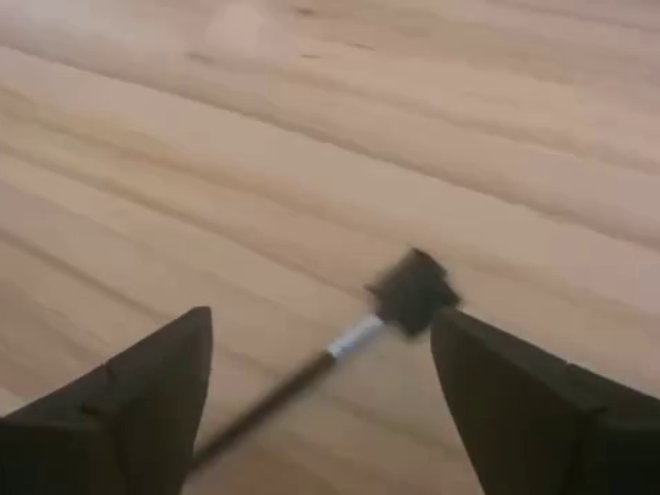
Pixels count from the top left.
Q1. Is the thin black makeup brush @ (389,310) left or right of the gripper, and by how much?
(A) left 2.6 cm
(B) right 2.6 cm
A1. B

Q2. Compute the depth of the thin black makeup brush @ (389,310) in camera coordinates.
(A) 6.4 cm
(B) 10.0 cm
(C) 4.1 cm
(D) 15.7 cm
A2. D

